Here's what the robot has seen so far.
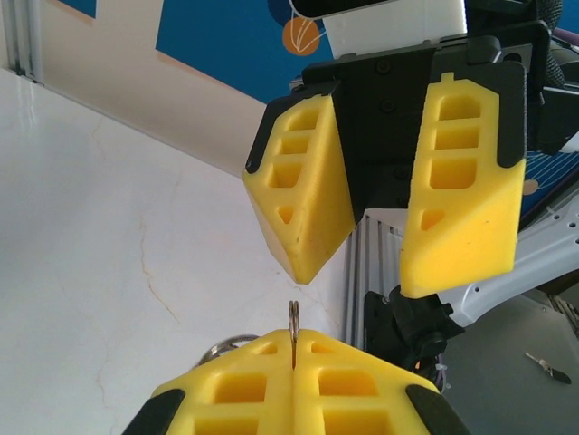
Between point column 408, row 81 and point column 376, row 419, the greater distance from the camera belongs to point column 408, row 81.
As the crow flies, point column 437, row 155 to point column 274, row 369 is 7 cm.
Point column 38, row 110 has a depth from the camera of 59 cm.
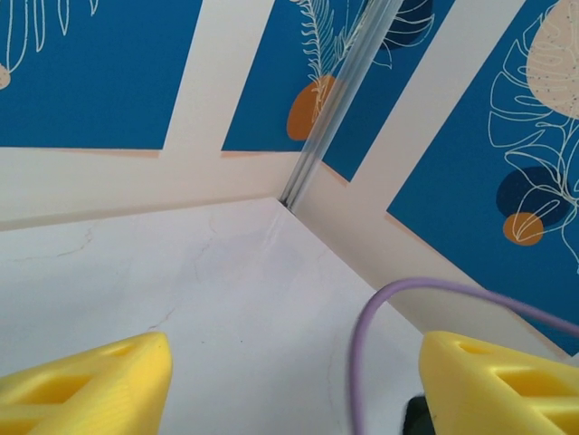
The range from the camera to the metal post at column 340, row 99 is 81 cm.
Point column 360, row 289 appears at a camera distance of 73 cm.
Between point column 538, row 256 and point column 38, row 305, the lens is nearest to point column 38, row 305.
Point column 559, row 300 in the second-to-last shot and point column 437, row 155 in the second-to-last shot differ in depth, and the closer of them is point column 437, row 155 in the second-to-last shot.
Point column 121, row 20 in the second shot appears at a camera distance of 44 cm.
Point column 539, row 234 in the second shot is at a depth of 61 cm.
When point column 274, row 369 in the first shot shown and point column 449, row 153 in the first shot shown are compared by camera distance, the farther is point column 449, row 153 in the first shot shown.
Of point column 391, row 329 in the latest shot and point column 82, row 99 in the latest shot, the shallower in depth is point column 82, row 99 in the latest shot.
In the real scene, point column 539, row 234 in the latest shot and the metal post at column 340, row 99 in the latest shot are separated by 48 cm, point to point.
